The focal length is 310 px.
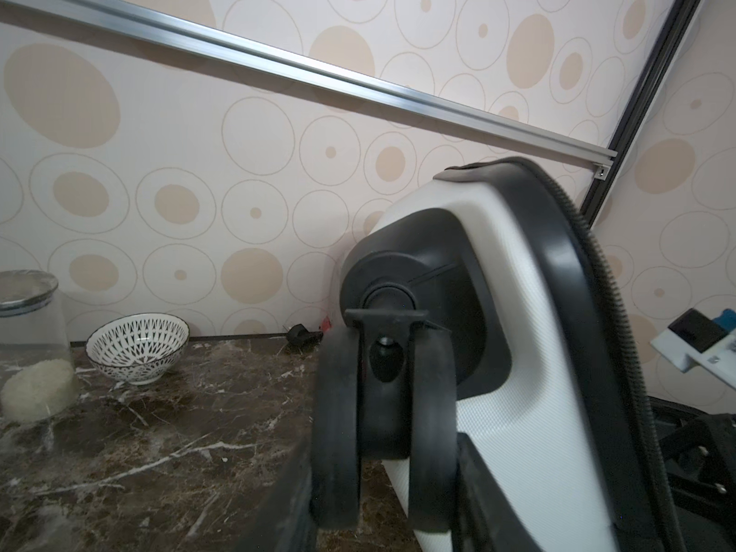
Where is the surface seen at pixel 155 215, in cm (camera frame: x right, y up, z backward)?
(-32.1, 8.5, -48.5)

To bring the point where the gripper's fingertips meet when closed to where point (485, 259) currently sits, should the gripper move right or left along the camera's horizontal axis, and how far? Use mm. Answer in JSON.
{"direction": "right", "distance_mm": 46}

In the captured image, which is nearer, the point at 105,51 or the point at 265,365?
the point at 105,51

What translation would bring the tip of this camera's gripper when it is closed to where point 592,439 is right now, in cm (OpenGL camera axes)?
(9.1, -1.4, -3.1)

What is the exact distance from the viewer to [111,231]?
47.5cm

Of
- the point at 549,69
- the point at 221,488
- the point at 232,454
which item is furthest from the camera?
the point at 549,69

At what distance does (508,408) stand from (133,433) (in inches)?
17.57

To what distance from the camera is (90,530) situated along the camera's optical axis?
301 mm

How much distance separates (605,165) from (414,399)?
86.4 cm

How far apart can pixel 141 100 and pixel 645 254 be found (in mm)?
955

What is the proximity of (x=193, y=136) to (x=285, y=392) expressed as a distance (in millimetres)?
377

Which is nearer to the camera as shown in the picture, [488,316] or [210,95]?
[488,316]

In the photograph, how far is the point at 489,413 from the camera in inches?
5.15

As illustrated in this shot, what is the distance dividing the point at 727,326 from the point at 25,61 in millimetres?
752

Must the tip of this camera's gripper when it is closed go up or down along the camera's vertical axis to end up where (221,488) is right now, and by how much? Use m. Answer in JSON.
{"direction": "down", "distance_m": 0.170}

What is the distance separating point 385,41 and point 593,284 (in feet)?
1.63

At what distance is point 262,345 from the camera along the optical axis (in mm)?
560

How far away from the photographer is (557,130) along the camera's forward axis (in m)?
0.64

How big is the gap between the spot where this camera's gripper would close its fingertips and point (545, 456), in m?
0.08

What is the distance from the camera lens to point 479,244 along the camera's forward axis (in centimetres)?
13.2

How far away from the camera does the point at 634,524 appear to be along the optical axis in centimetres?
12.6

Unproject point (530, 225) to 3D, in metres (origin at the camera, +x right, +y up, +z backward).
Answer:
(0.067, 0.019, -0.123)

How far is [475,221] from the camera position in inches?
5.24

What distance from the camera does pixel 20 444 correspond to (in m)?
0.35

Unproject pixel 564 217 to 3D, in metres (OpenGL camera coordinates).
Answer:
(0.079, 0.022, -0.120)

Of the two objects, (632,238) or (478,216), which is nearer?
(478,216)

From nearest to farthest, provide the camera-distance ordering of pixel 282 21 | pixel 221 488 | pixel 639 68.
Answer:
pixel 221 488, pixel 282 21, pixel 639 68
